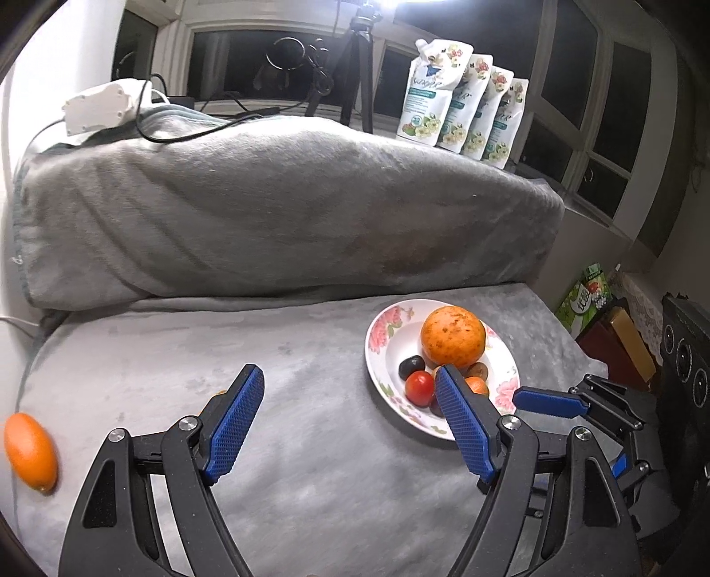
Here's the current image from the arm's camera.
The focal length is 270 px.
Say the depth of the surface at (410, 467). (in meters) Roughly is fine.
roughly 0.20 metres
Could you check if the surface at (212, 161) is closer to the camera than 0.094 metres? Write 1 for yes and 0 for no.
0
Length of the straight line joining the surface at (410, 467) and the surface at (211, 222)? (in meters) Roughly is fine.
roughly 0.28 metres
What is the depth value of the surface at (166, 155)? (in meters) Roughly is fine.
roughly 0.17 metres
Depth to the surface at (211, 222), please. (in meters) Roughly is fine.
roughly 0.22 metres
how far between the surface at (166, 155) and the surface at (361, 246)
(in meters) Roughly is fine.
roughly 0.22 metres
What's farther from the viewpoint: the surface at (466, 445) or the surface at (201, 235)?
the surface at (201, 235)
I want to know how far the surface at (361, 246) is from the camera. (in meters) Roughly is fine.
roughly 0.29 metres
